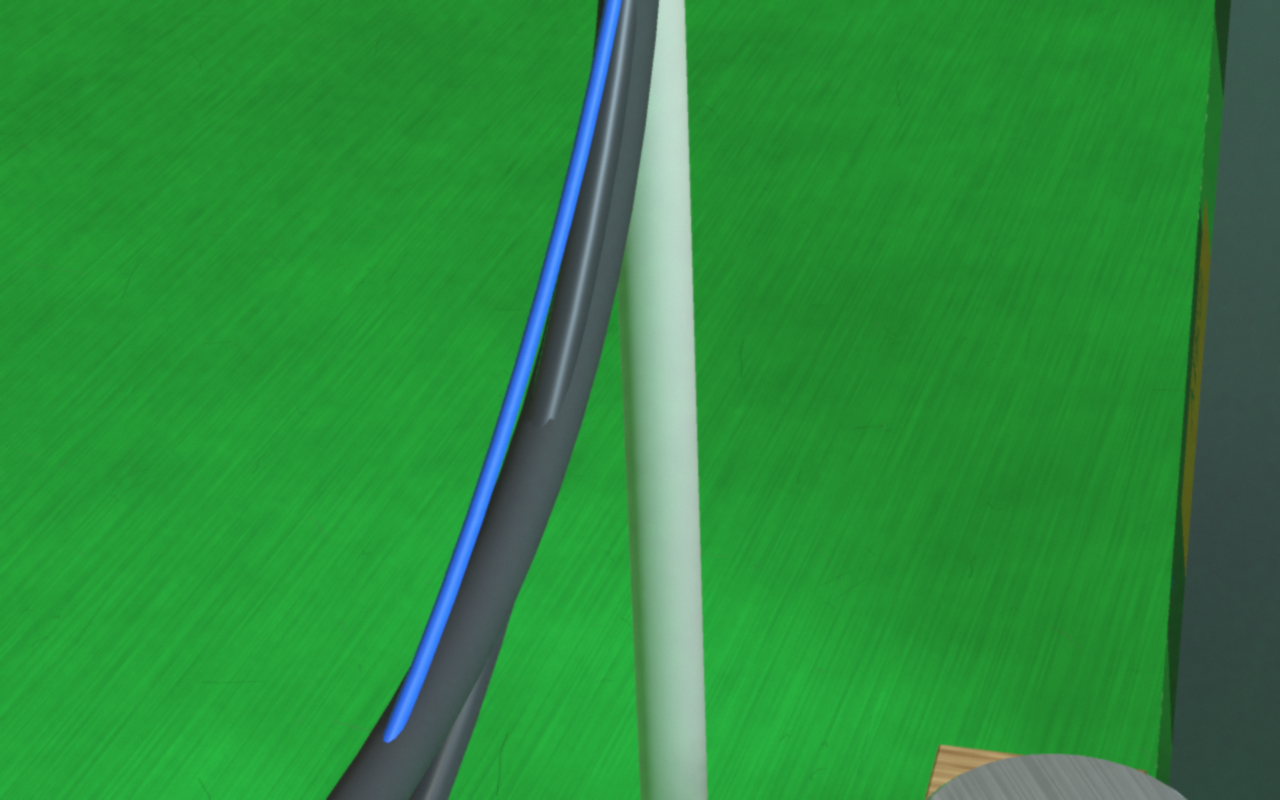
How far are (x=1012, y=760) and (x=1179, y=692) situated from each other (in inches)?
3.58

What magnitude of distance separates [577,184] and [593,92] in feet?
0.067

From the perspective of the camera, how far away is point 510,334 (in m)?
1.043

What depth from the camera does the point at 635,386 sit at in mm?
625

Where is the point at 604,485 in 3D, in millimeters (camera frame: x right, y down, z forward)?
(-13, 30, 942)

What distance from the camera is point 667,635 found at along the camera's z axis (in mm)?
658

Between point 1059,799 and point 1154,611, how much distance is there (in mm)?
275

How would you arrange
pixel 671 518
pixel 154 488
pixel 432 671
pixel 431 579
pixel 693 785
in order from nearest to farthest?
pixel 432 671, pixel 671 518, pixel 693 785, pixel 431 579, pixel 154 488

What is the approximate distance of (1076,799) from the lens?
0.597 m

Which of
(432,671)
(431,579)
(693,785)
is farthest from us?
(431,579)

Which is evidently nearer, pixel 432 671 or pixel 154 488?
pixel 432 671

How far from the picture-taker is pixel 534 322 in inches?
21.56

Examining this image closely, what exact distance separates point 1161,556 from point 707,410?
184 millimetres

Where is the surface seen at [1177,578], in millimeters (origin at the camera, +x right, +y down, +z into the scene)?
(142, 47, 701)

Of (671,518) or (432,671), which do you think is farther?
(671,518)

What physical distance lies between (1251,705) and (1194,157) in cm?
52.2

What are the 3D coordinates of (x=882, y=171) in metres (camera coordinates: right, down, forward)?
(0.106, -0.100, 1.162)

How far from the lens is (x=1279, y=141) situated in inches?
23.82

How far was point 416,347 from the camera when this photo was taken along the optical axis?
1036 millimetres

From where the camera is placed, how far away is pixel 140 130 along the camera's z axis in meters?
1.229

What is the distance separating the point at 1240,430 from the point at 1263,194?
0.207ft

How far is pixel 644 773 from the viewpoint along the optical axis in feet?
2.243
